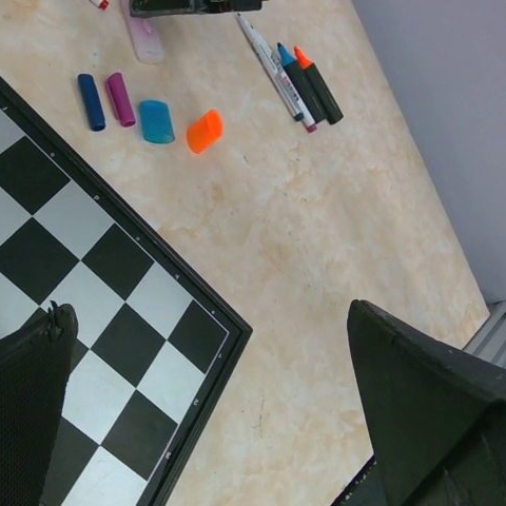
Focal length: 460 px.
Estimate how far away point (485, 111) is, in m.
0.664
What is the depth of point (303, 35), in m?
0.569
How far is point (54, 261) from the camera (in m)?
0.250
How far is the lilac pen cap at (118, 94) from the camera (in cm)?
36.5
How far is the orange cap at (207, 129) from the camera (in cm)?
39.3
